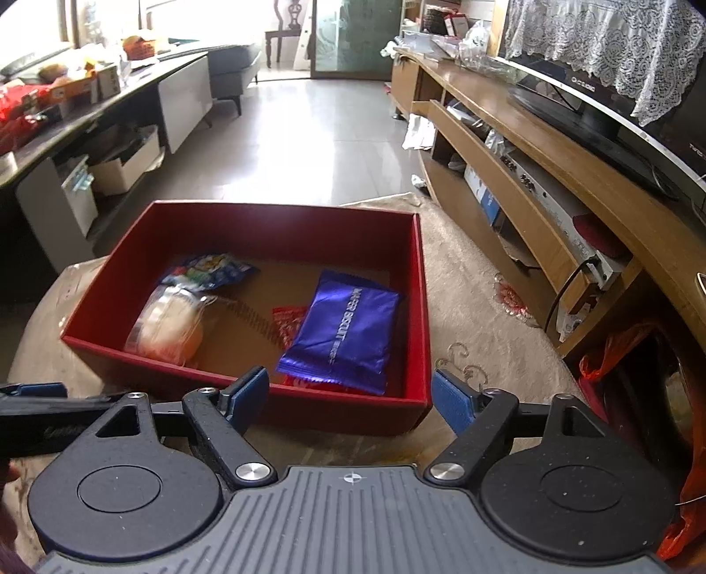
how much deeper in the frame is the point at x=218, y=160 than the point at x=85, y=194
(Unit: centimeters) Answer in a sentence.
Along the optical axis, the point at x=218, y=160 is offset behind the point at x=85, y=194 by 53.2 cm.
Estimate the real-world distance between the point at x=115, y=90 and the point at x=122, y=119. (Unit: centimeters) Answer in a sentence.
distance from the point at x=115, y=90 to the point at x=122, y=119 is roughly 15.9 cm
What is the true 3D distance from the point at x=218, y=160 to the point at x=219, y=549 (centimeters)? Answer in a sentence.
The Euclidean distance from the point at x=218, y=160 to the point at x=219, y=549 measures 127.0 cm.
